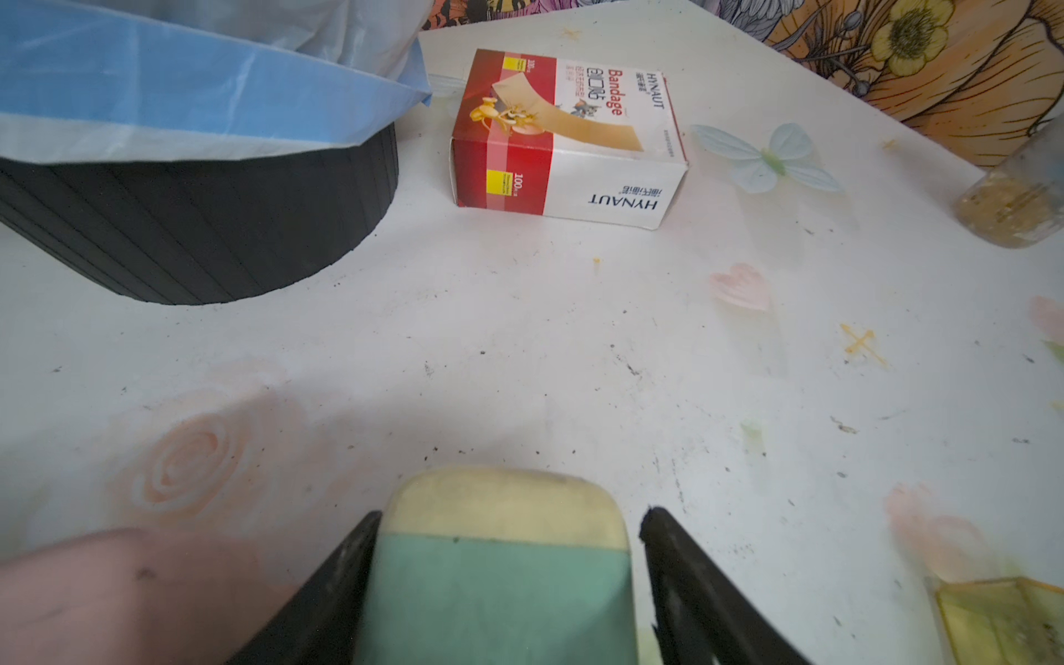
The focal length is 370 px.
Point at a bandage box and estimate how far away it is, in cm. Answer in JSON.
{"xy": [567, 134], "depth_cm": 21.4}
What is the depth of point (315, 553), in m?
0.137
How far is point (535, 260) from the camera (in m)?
0.220
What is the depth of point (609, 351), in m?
0.191
